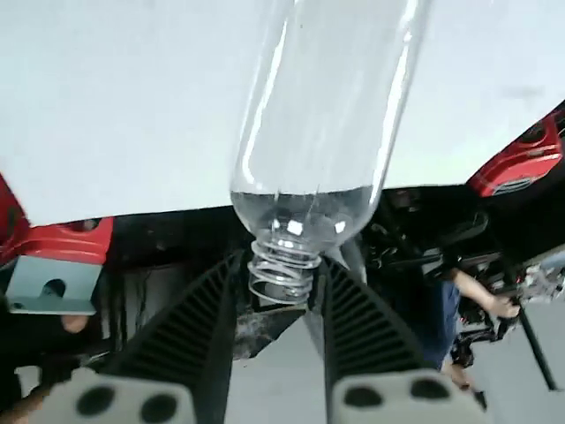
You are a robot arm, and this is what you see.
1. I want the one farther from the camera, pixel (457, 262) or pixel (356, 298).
Pixel (457, 262).
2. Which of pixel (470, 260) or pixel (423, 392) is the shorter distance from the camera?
Pixel (423, 392).
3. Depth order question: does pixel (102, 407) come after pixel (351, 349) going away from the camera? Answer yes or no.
No.
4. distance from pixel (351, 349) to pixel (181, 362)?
About 3.8cm.
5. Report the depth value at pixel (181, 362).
About 8.7cm.
